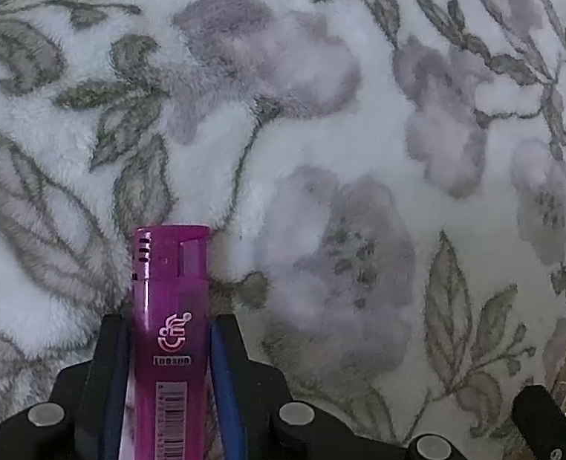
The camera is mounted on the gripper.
1. how far away is the spot at (x=440, y=418) from the spot at (x=249, y=73)
Measure in inches.
5.6
2. What's the depth to the spot at (x=213, y=334)? Measure in inches.
4.6
3. So how far away from us is the spot at (x=510, y=449) in this picture? Measure in inches.
6.9
4. So how far away from us is the spot at (x=440, y=418) in this picture? Measure in inches.
6.3
5. Between the spot at (x=213, y=334) and the spot at (x=352, y=135), how far is it? Measure in inches.
3.2
6. How do the spot at (x=249, y=73) and the spot at (x=487, y=366) compare, which is closer to the camera?
spot at (x=249, y=73)
7. More than 4.4 inches between the camera and the spot at (x=388, y=357)?
Yep.
8. What's the camera's distance to the spot at (x=352, y=135)? Measure in inches.
6.0
